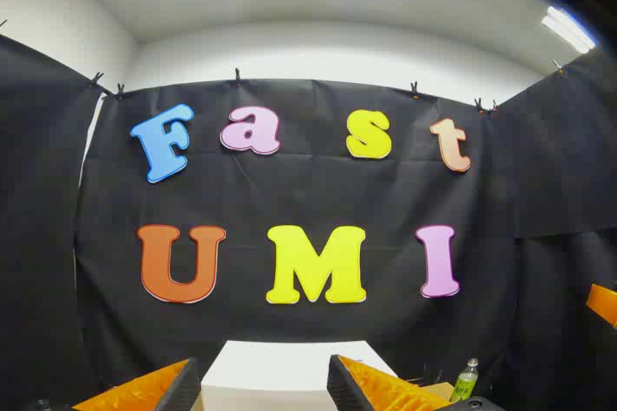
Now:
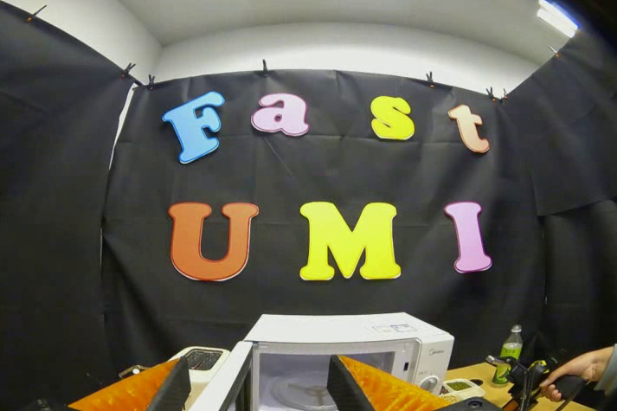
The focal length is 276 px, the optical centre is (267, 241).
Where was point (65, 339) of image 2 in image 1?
[49, 358]
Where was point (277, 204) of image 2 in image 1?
[244, 227]
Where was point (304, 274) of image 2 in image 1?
[270, 298]
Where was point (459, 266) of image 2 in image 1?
[426, 291]
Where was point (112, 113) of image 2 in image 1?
[79, 128]
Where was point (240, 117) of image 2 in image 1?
[209, 133]
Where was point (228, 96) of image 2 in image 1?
[198, 109]
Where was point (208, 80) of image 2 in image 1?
[177, 91]
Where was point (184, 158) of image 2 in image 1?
[152, 177]
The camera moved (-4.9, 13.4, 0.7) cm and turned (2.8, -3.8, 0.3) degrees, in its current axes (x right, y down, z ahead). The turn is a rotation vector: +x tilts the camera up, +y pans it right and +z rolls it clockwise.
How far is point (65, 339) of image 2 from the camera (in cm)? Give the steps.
Same point in image 1: (49, 358)
Lens distortion: too large to triangulate
Estimated depth ≈ 67.7 cm
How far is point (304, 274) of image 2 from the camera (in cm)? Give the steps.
Same point in image 1: (270, 298)
Lens distortion: too large to triangulate
Estimated depth ≈ 86.7 cm
